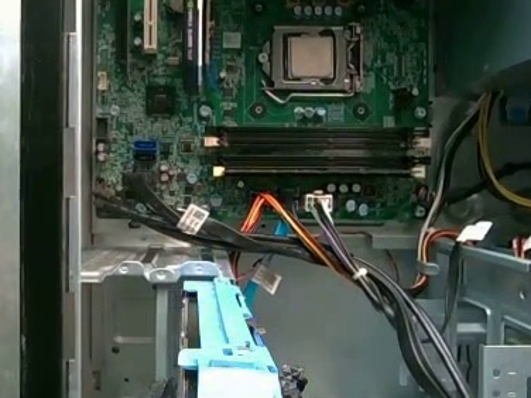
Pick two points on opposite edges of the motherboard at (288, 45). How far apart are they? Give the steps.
Actual span: about 24.2 cm
Opposite edges: (96, 45), (427, 45)
Span in pixels = 427 - 96 = 331 px
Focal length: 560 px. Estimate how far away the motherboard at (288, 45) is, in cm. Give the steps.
Distance from the camera = focal length * actual span / span in pixels = 560 * 24.2 / 331 = 40.9 cm
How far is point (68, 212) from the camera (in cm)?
25.9
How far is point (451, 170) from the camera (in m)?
0.413
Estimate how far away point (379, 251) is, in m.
0.420
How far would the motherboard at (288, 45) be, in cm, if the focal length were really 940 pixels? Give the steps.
Distance from the camera = focal length * actual span / span in pixels = 940 * 24.2 / 331 = 68.7 cm
